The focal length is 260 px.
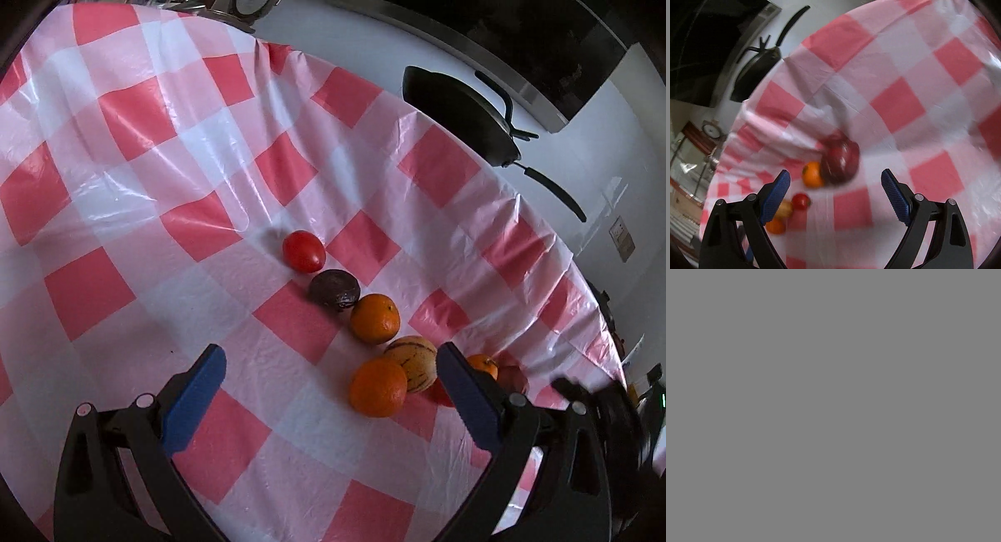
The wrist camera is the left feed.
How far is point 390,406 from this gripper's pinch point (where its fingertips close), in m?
0.06

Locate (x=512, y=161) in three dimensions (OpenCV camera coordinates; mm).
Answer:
(367, -232, 392)

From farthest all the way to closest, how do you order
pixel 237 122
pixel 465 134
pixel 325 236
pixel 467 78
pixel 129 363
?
pixel 467 78 > pixel 465 134 > pixel 325 236 > pixel 237 122 > pixel 129 363

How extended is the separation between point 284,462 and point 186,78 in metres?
0.27

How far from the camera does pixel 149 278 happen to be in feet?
0.46

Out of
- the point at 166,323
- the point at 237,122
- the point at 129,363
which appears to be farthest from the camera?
the point at 237,122

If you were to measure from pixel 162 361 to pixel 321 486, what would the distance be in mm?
110

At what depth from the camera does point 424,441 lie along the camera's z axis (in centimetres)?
15.9

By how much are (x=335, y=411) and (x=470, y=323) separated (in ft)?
0.59

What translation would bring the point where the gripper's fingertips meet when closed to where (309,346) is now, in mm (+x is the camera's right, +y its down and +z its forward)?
(-16, 15, 45)

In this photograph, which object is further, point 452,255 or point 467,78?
point 467,78

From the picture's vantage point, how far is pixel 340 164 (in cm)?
23.0

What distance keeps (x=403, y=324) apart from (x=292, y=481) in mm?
185

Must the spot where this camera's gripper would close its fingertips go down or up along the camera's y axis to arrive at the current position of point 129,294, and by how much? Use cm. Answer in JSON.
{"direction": "up", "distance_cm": 2.2}

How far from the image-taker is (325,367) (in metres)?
0.17

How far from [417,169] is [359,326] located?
14.5 cm

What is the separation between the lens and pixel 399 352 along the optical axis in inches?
6.86

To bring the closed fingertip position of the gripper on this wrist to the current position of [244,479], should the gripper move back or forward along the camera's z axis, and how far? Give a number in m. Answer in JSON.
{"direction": "back", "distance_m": 0.039}

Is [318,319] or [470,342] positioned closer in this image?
[318,319]

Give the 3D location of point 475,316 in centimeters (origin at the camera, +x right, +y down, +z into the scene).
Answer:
(14.9, 4.3, 23.7)

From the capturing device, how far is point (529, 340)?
218 millimetres

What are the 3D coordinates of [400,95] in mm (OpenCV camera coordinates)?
(211, -560, 640)

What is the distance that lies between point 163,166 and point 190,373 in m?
0.15

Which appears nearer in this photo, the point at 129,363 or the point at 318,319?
the point at 129,363

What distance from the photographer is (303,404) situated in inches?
5.54

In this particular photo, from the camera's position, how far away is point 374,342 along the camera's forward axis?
0.635 feet

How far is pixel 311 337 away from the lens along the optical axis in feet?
0.60
